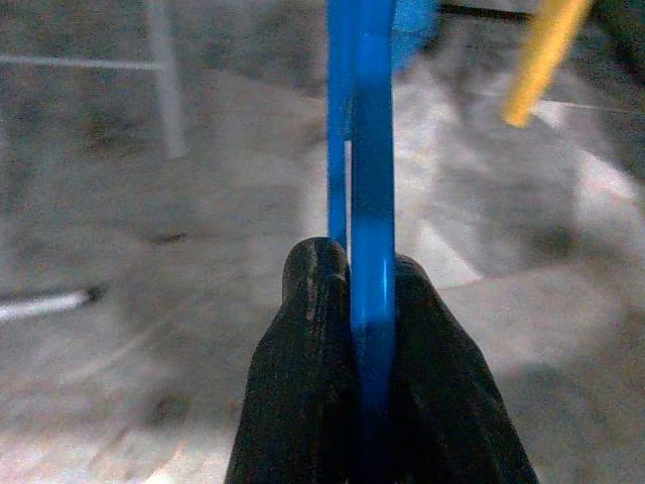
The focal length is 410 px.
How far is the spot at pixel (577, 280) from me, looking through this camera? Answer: Depth: 80.5 centimetres.
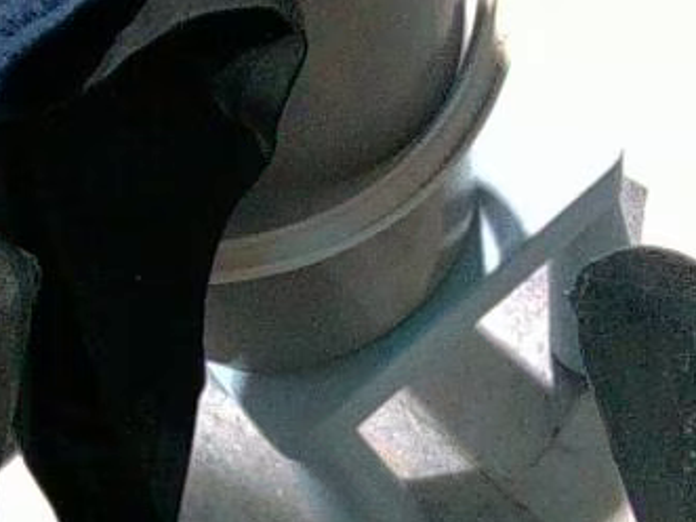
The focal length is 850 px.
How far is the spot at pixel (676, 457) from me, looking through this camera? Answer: Depth: 8.7 centimetres.
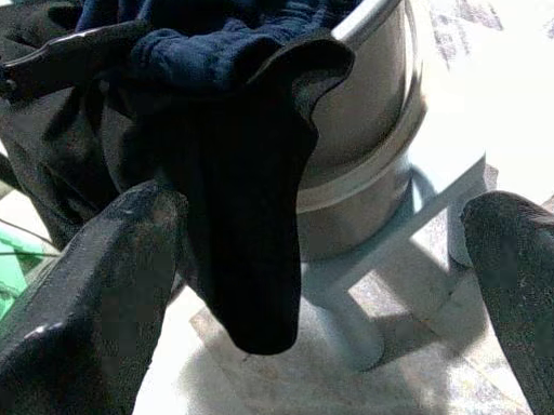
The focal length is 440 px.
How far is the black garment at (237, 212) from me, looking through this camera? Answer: Depth: 25.9 centimetres.
